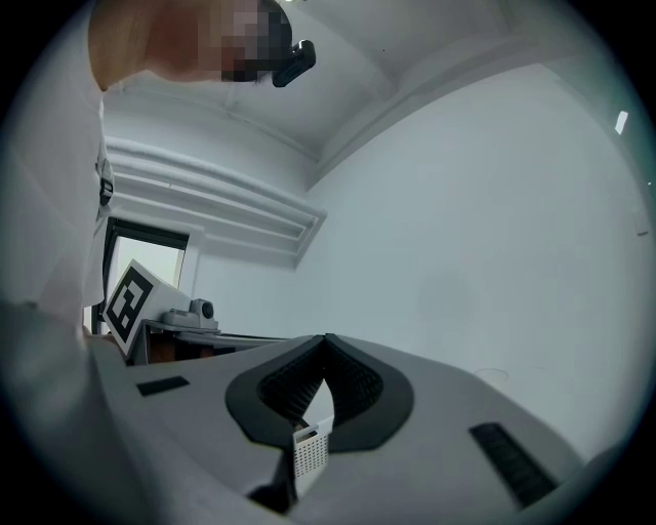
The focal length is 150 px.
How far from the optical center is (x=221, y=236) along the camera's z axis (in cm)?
118.4

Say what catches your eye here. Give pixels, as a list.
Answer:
- basket (308, 447)

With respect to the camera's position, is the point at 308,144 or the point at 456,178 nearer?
the point at 456,178

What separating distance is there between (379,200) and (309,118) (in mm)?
1546

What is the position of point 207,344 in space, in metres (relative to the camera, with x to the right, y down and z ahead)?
(-0.088, 0.060, 0.087)

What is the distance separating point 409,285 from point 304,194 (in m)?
1.507

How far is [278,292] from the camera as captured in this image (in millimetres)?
1437

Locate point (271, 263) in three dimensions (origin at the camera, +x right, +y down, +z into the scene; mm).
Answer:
(-564, 16, 1443)

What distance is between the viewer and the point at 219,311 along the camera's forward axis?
3.570 feet

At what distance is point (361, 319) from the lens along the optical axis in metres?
0.859

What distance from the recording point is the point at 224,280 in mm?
1158

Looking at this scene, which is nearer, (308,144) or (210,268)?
(210,268)

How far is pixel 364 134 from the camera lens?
131.0 centimetres

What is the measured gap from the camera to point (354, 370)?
73 millimetres

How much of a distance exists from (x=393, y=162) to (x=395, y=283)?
74.8 centimetres

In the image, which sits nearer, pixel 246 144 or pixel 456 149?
pixel 456 149

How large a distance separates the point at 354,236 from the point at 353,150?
105.3cm

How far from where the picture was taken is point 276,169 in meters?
1.523
